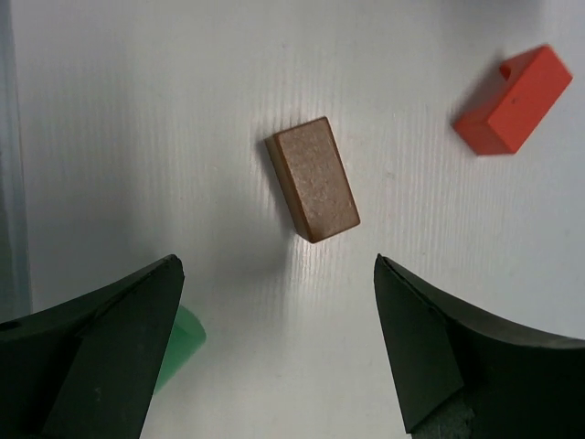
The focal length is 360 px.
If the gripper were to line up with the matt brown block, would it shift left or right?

right

